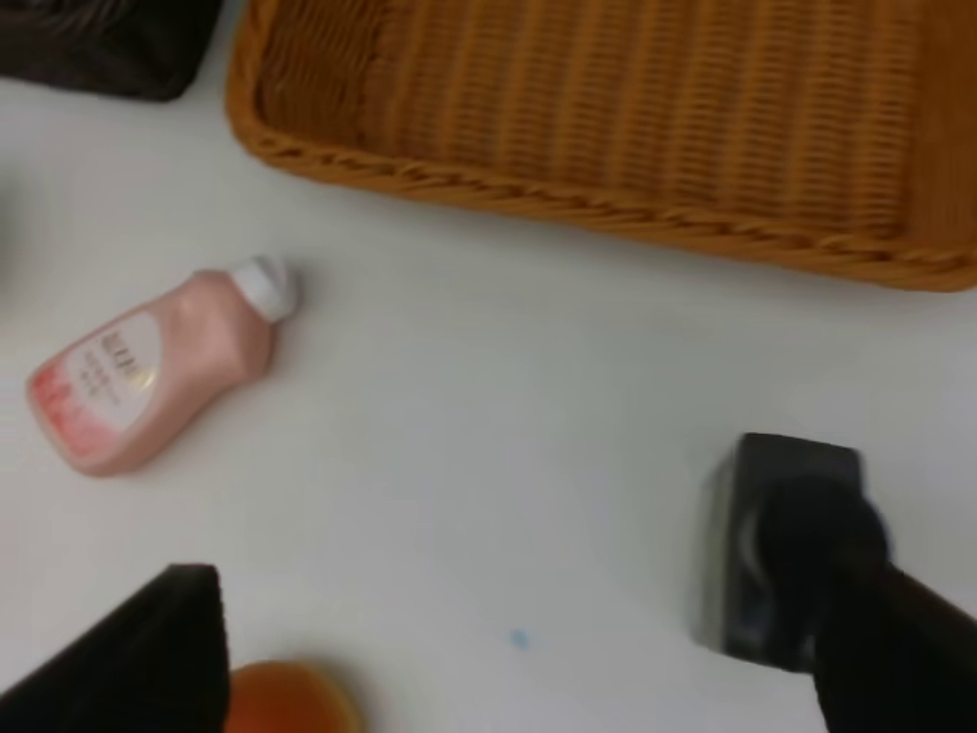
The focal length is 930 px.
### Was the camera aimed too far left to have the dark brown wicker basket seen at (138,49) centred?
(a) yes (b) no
b

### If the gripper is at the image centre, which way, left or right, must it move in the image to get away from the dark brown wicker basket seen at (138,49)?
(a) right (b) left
a

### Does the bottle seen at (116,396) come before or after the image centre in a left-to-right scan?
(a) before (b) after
a

